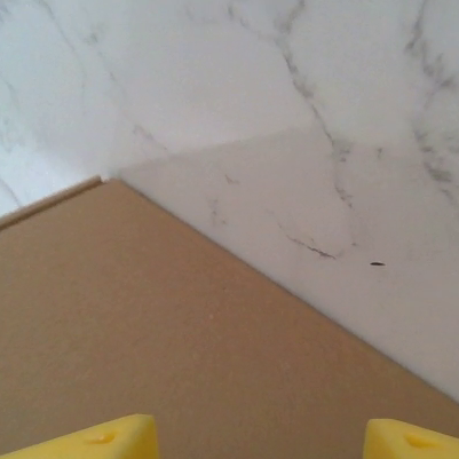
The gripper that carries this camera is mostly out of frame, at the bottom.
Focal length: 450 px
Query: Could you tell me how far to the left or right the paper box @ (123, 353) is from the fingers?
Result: left 4 cm
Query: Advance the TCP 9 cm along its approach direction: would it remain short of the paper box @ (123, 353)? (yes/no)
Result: no
